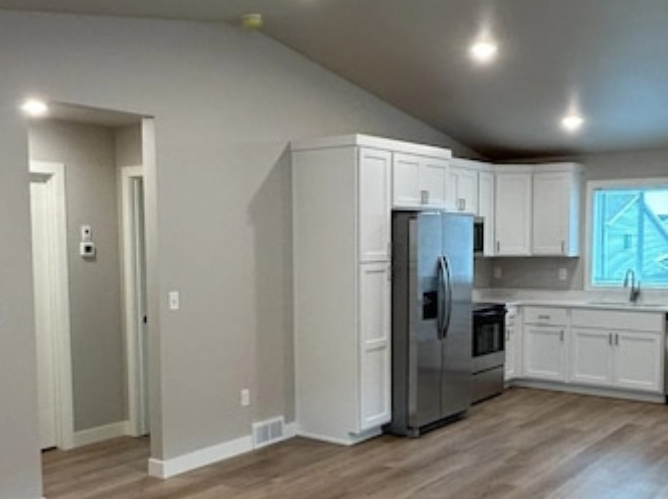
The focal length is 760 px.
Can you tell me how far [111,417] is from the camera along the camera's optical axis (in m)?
5.98

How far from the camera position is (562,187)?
783cm

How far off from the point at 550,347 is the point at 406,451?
2787mm

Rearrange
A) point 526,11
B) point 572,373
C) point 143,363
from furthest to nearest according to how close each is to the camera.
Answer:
point 572,373
point 143,363
point 526,11

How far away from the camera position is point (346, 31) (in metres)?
5.52

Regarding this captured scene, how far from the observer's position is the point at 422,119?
24.2 feet

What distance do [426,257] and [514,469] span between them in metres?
1.75

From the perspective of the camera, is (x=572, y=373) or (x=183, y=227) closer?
(x=183, y=227)

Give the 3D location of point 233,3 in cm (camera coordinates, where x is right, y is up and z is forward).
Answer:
(-54, 132, 423)

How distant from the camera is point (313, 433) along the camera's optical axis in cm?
577

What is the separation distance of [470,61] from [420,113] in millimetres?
1406

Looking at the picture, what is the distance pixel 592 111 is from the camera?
6.62 m

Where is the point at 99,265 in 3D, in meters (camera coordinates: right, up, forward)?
(-1.81, -0.13, 5.88)

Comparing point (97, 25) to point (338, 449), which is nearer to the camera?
point (97, 25)

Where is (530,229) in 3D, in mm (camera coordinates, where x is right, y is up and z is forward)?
(2070, 198, 8022)

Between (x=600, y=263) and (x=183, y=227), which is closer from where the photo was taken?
(x=183, y=227)

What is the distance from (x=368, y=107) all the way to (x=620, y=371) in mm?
3438

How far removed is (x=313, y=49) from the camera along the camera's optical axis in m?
5.92

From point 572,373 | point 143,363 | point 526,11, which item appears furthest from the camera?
point 572,373

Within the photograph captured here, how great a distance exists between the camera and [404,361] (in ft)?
19.2

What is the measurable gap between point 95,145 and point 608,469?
436 cm

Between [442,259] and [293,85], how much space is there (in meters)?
1.77

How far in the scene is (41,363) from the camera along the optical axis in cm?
559
